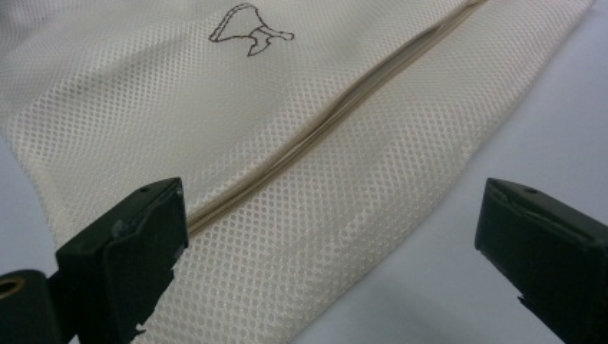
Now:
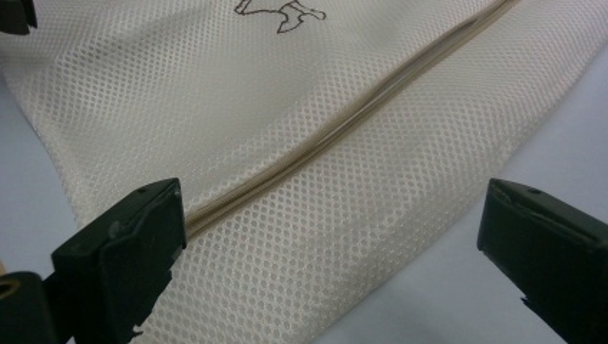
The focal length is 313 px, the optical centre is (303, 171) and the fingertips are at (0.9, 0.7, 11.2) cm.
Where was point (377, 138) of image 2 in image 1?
[341, 148]
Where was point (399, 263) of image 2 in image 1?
[364, 267]
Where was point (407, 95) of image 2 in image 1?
[370, 104]
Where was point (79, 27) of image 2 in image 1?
[61, 67]
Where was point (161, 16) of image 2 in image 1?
[138, 50]
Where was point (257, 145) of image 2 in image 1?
[232, 158]
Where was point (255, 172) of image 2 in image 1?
[232, 183]
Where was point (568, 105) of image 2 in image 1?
[529, 101]
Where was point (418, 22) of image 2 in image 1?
[379, 35]
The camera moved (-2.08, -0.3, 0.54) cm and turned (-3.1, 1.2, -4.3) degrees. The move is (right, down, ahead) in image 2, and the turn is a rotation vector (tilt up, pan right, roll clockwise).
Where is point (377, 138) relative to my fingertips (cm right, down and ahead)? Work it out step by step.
In image 1: (341, 148)
Lens distortion: small
With the camera's turn undone = (341, 148) rotated by (3.1, -1.2, 4.3) degrees = (337, 134)
Parallax in x = 337 - 377 = -40 px
Pixels from centre = 337 - 303 = 34 px
Depth = (focal length * move right - pixels from centre * move ahead) / parallax = (313 * (-2.08) - 34 * 0.54) / (-40) = (-651.04 - 18.36) / (-40) = -669.4 / (-40) = 16.7 cm
Right of the camera = (x - centre x) * depth / focal length = (377 - 303) * 16.7 / 313 = 3.9 cm
Down from the camera = (y - centre y) * depth / focal length = (138 - 171) * 16.7 / 313 = -1.8 cm
Offset = (right, down, depth) - fingertips = (3.9, -1.8, 16.7) - (0.9, 0.7, 11.2) = (3.0, -2.5, 5.5) cm
Would the fingertips close on that exact spot? no
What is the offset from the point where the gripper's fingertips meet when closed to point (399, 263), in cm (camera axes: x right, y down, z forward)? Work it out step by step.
In image 1: (364, 267)
Lens distortion: small
With the camera's turn undone = (364, 267) rotated by (3.1, -1.2, 4.3) degrees = (350, 252)
Parallax in x = 350 - 399 = -49 px
Pixels from centre = 350 - 303 = 47 px
Depth = (focal length * move right - pixels from centre * move ahead) / parallax = (313 * (-2.08) - 47 * 0.54) / (-49) = (-651.04 - 25.38) / (-49) = -676.42 / (-49) = 13.8 cm
Right of the camera = (x - centre x) * depth / focal length = (399 - 303) * 13.8 / 313 = 4.2 cm
Down from the camera = (y - centre y) * depth / focal length = (263 - 171) * 13.8 / 313 = 4.1 cm
Offset = (right, down, depth) - fingertips = (4.2, 4.1, 13.8) - (0.9, 0.7, 11.2) = (3.3, 3.4, 2.6) cm
Would the fingertips close on that exact spot? no
